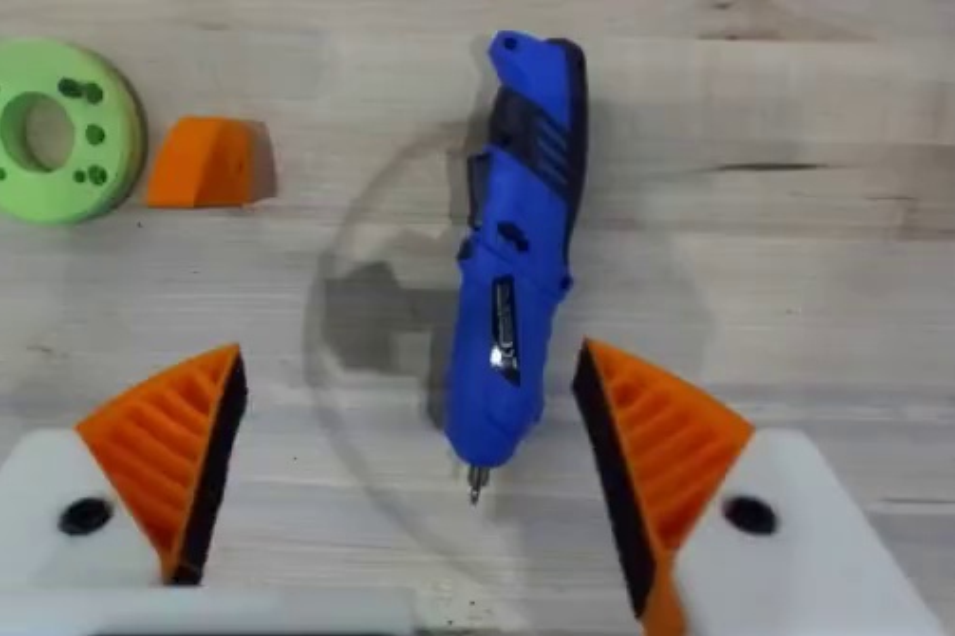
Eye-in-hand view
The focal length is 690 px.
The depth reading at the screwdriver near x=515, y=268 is 31.6 cm.
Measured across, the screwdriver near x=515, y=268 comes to 5.2 cm.
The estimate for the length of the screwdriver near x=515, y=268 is 19.9 cm.
